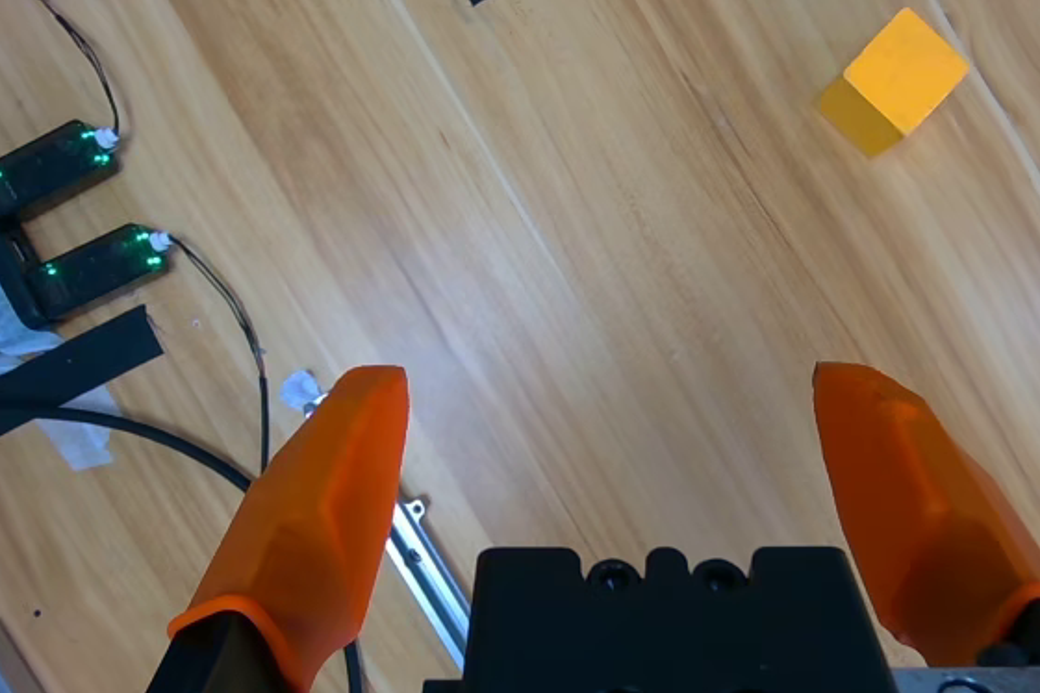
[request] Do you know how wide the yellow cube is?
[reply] Around 4 cm
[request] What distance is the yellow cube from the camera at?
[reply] Around 30 cm
